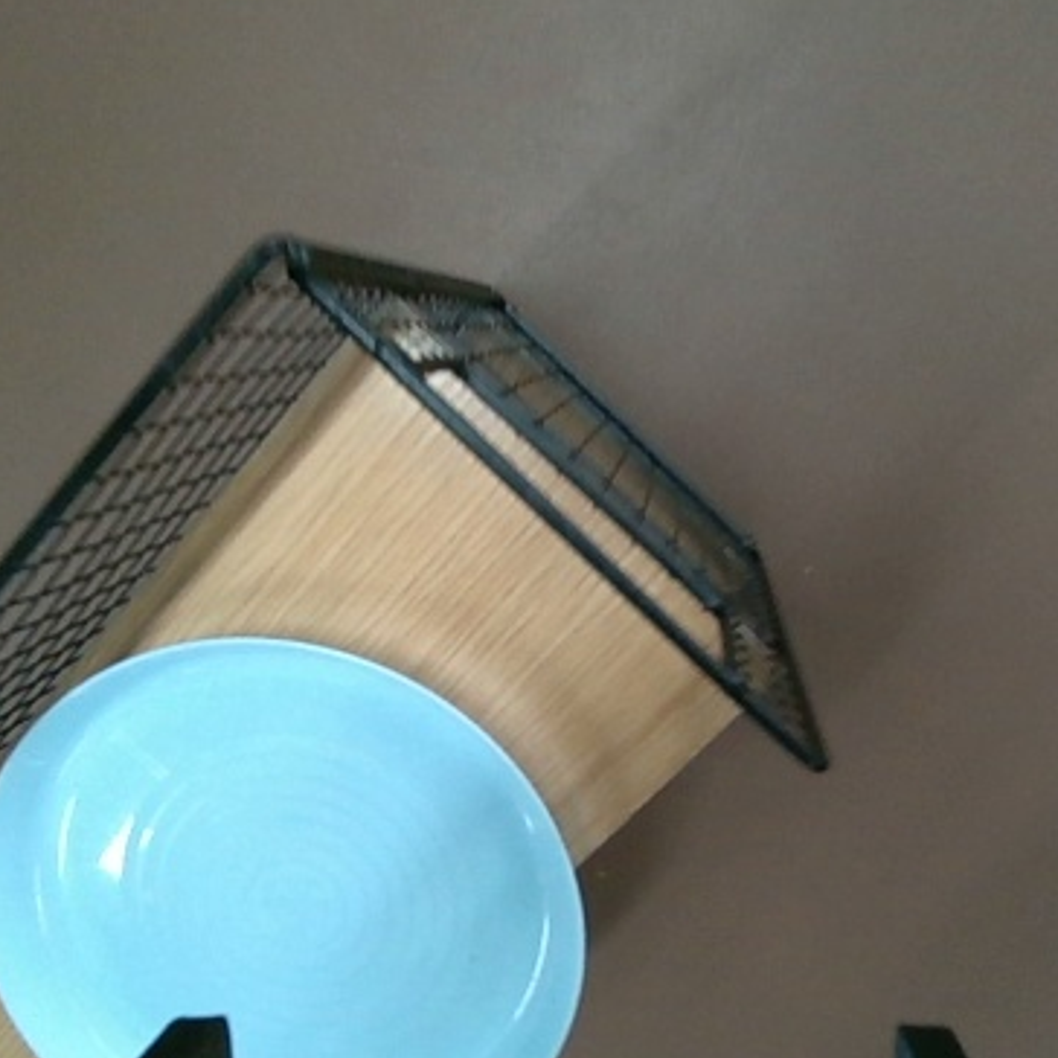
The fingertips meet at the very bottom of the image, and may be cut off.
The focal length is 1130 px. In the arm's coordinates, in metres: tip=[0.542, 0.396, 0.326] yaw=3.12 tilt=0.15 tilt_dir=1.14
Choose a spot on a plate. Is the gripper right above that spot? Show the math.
Plate: pixel (257, 829)
Where the gripper would land: (641, 698)
Gap right in the image: about -0.113 m
Gap up in the image: about -0.036 m
Image right, in the arm's axes = (cos(yaw), sin(yaw)) = (cos(3.12), sin(3.12)) = (-1.000, 0.022)
Image up, in the arm's axes = (-sin(yaw), cos(yaw)) = (-0.022, -1.000)
Move = gap right * image right + gap up * image up = -0.113 * (-1.000, 0.022) + (-0.036) * (-0.022, -1.000) = (0.114, 0.034) m
Target = tip + move = (0.542, 0.396) + (0.114, 0.034) = (0.656, 0.430) m
Length of the move = sqrt(0.114^2 + 0.034^2) = 0.119 m
Lined up (within 0.02 m)? 0.119 >= 0.02, so no
